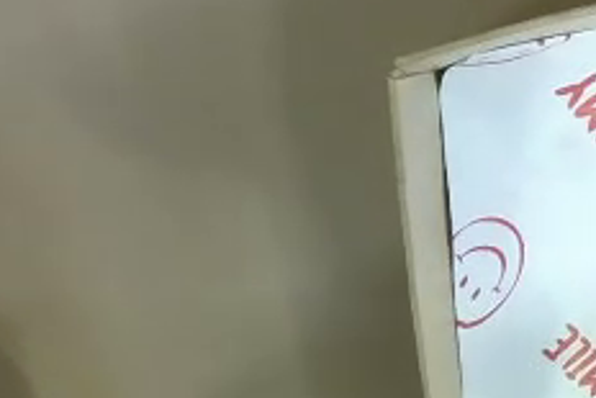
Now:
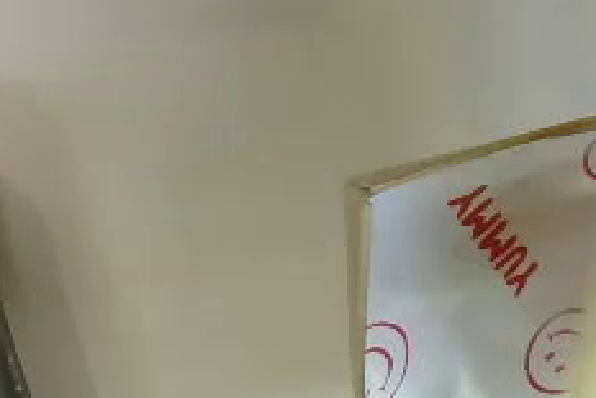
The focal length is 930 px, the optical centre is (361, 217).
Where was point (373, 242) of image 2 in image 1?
moved
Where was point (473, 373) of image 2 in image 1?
moved
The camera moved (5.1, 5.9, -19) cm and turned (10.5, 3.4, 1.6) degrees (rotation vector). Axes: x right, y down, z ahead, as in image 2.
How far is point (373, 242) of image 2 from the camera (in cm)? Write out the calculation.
Same point in image 1: it moved, so can't triangulate
Depth ≈ 13.4 cm
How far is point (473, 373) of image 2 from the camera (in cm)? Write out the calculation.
Same point in image 1: it moved, so can't triangulate
Depth ≈ 15.1 cm
